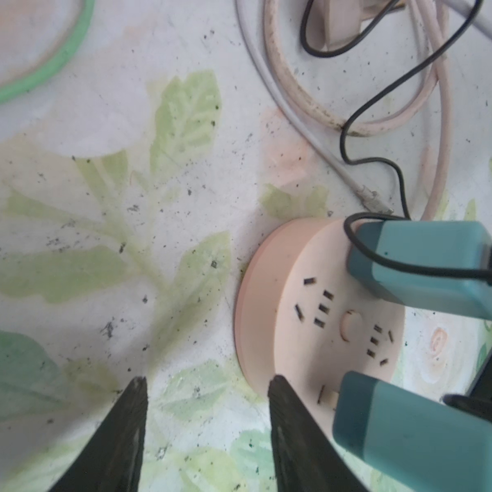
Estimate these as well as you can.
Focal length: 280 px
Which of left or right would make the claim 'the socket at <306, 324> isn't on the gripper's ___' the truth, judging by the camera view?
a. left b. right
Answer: a
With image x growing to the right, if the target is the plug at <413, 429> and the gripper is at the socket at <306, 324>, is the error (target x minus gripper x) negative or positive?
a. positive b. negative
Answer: a
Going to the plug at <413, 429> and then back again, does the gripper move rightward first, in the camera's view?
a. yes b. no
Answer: a
